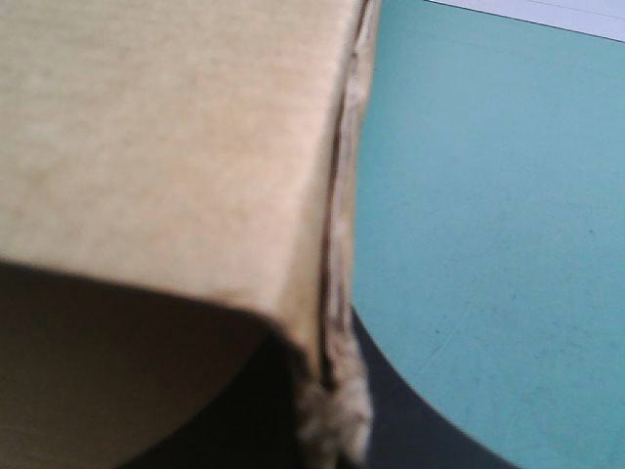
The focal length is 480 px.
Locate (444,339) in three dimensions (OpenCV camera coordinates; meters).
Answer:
(0.067, 0.064, 0.242)

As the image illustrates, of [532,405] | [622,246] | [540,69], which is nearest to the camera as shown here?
[532,405]

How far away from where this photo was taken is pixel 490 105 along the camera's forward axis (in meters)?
0.350

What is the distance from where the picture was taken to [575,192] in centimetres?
30.2

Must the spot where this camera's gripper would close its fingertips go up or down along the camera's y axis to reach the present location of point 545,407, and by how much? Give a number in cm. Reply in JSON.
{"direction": "down", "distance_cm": 5.8}

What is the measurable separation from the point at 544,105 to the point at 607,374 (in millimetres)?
197

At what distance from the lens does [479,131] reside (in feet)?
1.094

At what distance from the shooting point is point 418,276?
26.3 centimetres

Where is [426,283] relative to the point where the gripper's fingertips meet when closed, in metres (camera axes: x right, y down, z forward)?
(0.061, 0.007, 0.138)

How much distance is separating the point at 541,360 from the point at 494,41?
0.266 meters

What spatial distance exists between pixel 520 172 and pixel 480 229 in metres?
0.057

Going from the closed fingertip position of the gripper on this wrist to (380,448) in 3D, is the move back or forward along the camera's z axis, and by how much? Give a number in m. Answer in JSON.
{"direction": "back", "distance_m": 0.059}

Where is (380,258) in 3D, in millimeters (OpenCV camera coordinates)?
(39, 26, 269)

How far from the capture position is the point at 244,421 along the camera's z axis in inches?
2.78

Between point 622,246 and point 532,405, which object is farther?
point 622,246

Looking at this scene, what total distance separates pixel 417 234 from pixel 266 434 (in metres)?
0.224

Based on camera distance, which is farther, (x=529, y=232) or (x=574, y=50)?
(x=574, y=50)

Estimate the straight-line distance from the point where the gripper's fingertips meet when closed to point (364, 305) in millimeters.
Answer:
133

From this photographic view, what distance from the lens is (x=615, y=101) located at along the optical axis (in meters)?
0.357

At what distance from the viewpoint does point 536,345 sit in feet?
0.793

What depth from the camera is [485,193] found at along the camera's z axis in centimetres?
30.0

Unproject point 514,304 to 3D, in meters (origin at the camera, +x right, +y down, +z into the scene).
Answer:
(0.107, 0.049, 0.255)

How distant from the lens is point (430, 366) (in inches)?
9.17

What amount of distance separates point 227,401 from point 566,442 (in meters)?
0.201

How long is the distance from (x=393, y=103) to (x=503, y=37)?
0.425 feet

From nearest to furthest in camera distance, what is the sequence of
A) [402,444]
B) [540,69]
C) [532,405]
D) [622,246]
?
1. [402,444]
2. [532,405]
3. [622,246]
4. [540,69]

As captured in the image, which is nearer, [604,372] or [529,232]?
[604,372]
